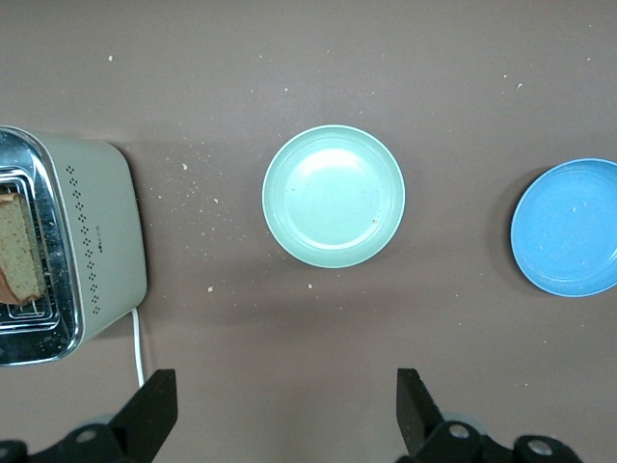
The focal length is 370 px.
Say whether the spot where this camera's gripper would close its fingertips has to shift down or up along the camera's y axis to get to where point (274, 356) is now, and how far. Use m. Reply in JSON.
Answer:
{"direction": "down", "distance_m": 0.125}

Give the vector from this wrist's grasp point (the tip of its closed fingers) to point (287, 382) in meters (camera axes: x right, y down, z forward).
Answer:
(-0.027, 0.169, 0.422)

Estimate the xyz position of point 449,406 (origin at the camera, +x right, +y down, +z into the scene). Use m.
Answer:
(0.220, 0.272, 0.590)

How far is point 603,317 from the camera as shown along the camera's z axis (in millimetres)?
563

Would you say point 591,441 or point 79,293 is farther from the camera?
point 591,441

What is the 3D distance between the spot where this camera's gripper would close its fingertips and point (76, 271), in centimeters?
32.4

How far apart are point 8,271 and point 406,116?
1.618ft

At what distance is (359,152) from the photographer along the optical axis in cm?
52.2

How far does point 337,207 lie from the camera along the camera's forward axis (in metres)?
0.539

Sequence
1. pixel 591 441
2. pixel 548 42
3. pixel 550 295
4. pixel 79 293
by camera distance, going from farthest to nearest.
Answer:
pixel 591 441 > pixel 550 295 > pixel 548 42 > pixel 79 293

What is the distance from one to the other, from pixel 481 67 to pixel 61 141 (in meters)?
0.535

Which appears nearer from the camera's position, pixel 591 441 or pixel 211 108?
pixel 211 108

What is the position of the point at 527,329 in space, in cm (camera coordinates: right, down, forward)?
(33.2, 14.4, 56.8)

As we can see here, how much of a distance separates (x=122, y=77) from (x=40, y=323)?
34.0cm

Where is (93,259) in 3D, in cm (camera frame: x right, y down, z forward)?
(-24.3, 2.7, 41.3)

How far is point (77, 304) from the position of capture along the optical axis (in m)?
0.390

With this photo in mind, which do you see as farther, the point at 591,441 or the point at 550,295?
the point at 591,441

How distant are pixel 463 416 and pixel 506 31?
0.575 metres

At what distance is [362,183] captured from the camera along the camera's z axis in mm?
532

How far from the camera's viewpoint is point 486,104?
20.47 inches

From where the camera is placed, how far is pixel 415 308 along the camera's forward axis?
56.6 cm

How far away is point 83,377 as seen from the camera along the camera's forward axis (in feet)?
1.927

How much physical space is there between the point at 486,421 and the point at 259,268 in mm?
436

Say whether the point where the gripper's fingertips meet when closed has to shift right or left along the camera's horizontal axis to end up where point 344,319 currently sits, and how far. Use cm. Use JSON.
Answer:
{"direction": "right", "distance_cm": 6.1}

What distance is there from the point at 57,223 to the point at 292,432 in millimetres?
460

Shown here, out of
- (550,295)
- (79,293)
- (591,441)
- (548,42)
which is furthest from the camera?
(591,441)

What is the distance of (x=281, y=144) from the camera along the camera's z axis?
20.88 inches
